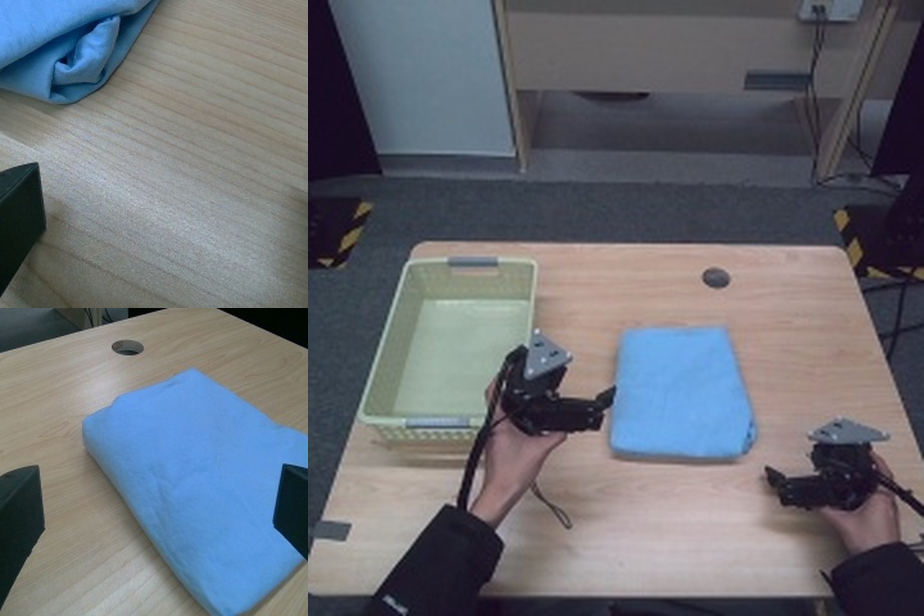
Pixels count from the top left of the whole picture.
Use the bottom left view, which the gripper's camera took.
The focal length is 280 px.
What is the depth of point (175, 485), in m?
0.209
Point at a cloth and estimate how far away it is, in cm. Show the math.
Position in the image: (216, 475)
Edges: (141, 388), (299, 563)
Size in the image = sqrt((299 - 141)**2 + (563 - 388)**2) = 236 px
Actual size ~ 19.1 cm
Depth = focal length * actual size / size in the image = 280 * 19.1 / 236 = 22.7 cm
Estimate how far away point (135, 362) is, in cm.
39.7
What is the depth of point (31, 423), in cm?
30.2
